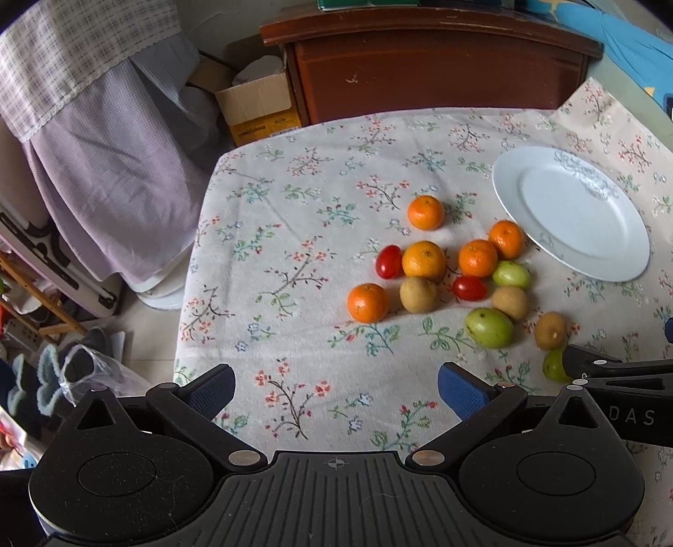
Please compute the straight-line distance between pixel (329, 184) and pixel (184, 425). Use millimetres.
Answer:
298
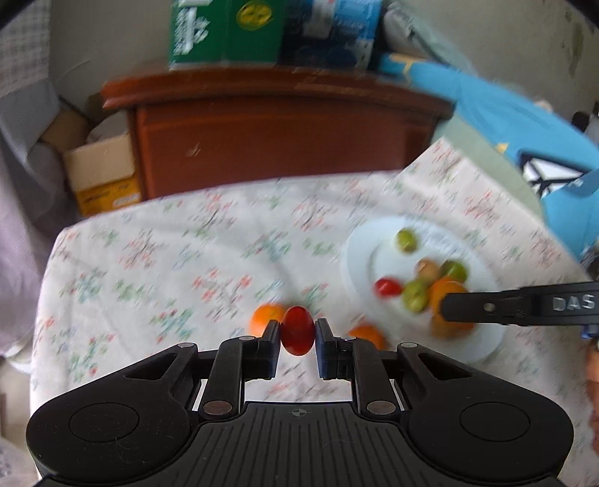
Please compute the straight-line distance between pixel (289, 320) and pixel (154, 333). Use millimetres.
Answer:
134
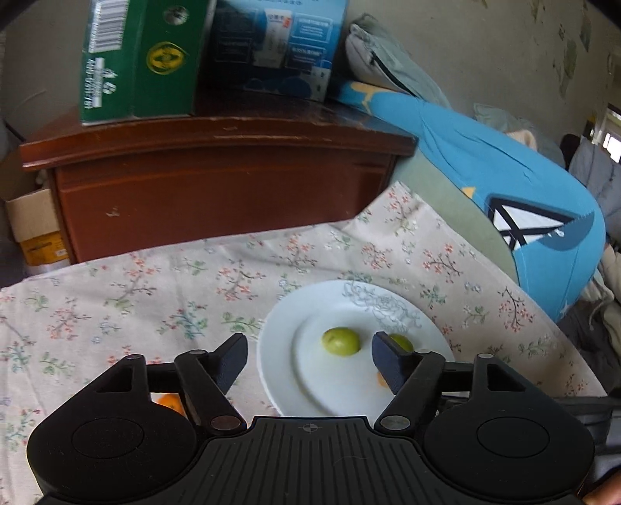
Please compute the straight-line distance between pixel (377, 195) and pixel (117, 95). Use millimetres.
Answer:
376
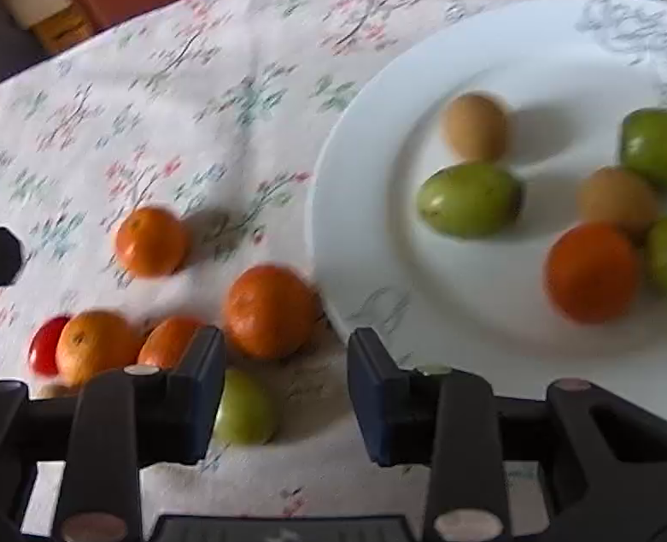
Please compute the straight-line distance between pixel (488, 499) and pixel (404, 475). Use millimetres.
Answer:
129
